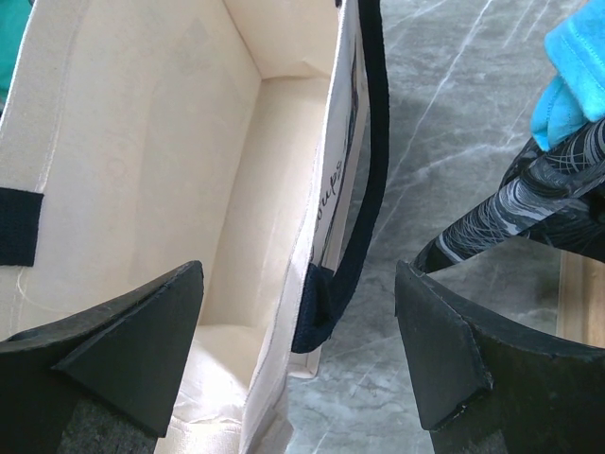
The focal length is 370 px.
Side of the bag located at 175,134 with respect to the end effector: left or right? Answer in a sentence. The bag located at 175,134 lies to the gripper's left.
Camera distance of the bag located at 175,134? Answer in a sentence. The camera is separated from the bag located at 175,134 by 318 millimetres.
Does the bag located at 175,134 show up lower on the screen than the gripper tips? No.
